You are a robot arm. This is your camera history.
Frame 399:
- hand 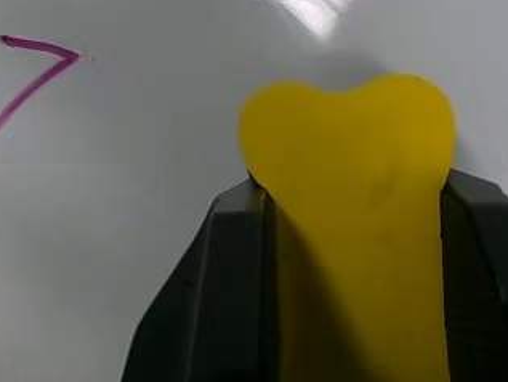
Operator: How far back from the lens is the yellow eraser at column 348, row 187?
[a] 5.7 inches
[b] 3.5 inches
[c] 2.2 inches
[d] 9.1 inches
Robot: b
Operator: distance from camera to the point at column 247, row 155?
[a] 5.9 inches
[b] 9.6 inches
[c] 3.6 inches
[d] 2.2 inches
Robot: c
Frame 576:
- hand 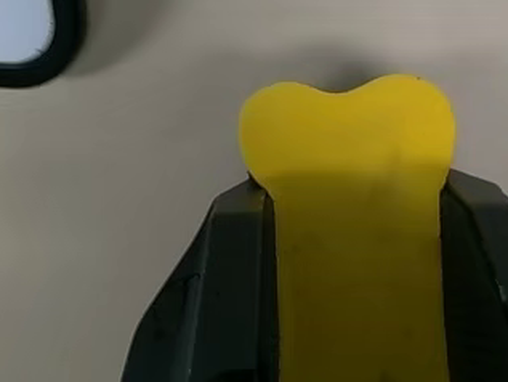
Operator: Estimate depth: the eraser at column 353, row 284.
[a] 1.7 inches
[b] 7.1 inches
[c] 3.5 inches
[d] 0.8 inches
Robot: c
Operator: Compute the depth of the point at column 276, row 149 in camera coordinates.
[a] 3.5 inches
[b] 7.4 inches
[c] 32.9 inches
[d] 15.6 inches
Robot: a
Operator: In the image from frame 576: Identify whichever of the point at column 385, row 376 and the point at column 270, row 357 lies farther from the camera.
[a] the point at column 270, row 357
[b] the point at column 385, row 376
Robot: b
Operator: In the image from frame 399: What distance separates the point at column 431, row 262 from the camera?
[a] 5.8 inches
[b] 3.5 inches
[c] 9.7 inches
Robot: b
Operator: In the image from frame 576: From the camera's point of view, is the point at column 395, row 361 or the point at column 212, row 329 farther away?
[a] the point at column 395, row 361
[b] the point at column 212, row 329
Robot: a
